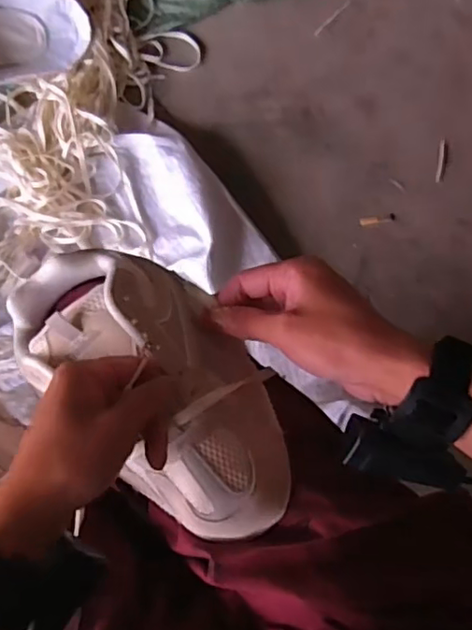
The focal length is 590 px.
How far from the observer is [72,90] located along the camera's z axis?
0.895 metres

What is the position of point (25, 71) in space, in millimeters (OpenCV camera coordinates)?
(-338, -388, 921)

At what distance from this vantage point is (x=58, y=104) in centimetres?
89.5

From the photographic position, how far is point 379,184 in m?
0.987

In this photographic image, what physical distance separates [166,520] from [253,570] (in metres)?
0.076

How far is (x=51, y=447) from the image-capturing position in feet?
1.023

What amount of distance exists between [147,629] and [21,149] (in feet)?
2.362

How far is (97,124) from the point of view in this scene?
0.892 metres

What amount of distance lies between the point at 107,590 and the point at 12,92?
31.89 inches

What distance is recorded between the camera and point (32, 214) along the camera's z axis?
2.974 ft

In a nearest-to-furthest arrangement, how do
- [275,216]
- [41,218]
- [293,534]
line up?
[293,534], [41,218], [275,216]

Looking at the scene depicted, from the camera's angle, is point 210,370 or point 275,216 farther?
point 275,216

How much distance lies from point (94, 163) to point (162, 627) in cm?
70.5

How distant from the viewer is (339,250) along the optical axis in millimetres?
982

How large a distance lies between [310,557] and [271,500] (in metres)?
0.048

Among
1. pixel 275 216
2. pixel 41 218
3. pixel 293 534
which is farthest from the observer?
pixel 275 216

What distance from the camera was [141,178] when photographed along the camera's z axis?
934mm

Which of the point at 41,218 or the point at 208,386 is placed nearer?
the point at 208,386

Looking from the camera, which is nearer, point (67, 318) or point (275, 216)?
point (67, 318)

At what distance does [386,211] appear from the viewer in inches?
38.51

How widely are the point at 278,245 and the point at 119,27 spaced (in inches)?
17.04

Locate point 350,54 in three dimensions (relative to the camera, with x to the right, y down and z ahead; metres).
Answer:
(0.181, -0.426, 1.013)

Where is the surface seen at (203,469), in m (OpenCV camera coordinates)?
(-0.024, 0.107, 0.404)
